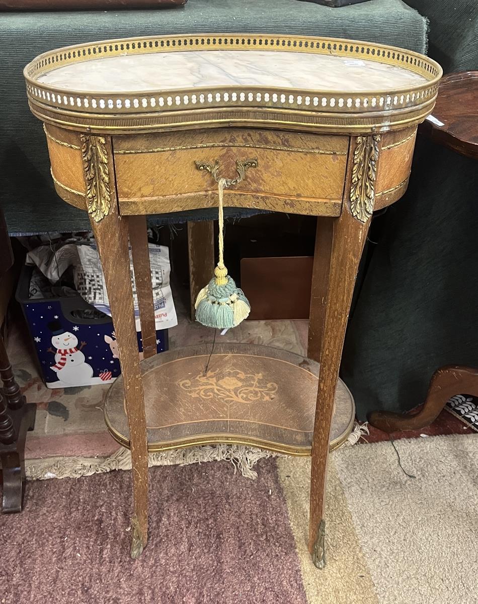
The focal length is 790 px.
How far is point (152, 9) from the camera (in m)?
1.28
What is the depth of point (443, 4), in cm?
129.7
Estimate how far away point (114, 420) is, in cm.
127.2
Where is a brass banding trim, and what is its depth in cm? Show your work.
Position in the image: (229, 96)
Endpoints: (26, 87), (437, 84)
Size in the image = √((437 − 26)² + (87 − 84)²) = 411 px
Actual size ≈ 47.0 cm
Distance = focal length × actual size / size in the image = 790 × 47.0 / 411 = 90.3 cm
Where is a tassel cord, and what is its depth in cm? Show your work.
Position in the image: (221, 220)
Endpoints: (221, 177), (221, 267)
Size in the image = 267 − 177 = 90 px
Actual size ≈ 11.0 cm
Distance = focal length × actual size / size in the image = 790 × 11.0 / 90 = 96.6 cm
